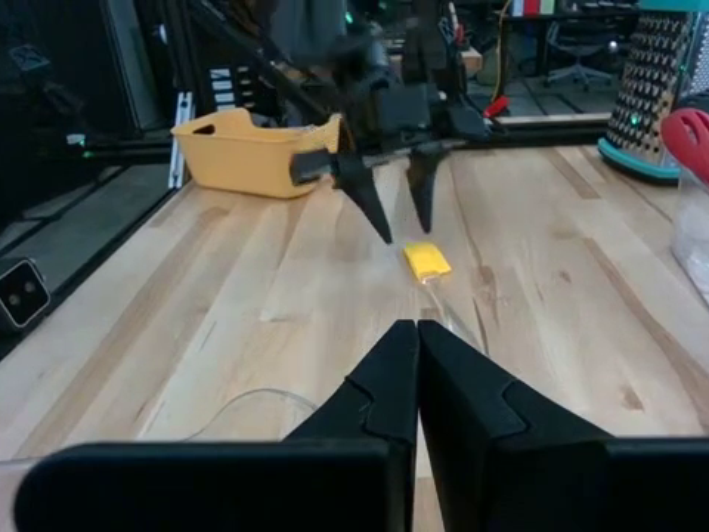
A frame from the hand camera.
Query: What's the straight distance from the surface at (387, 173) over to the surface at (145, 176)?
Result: About 359 millimeters, straight-line.
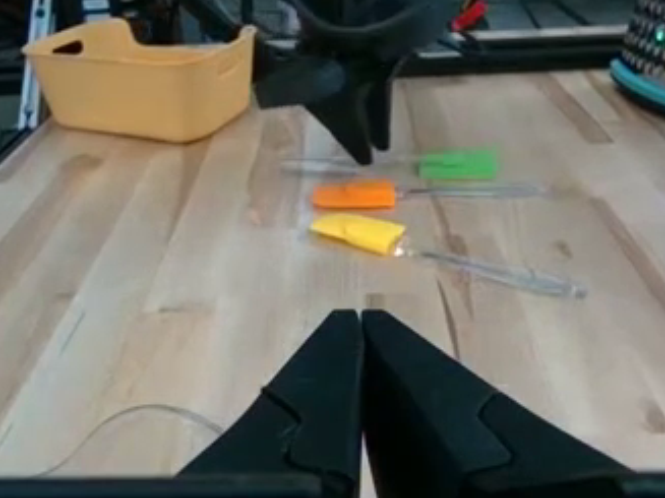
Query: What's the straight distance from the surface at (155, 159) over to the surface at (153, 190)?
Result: About 59 millimeters, straight-line.
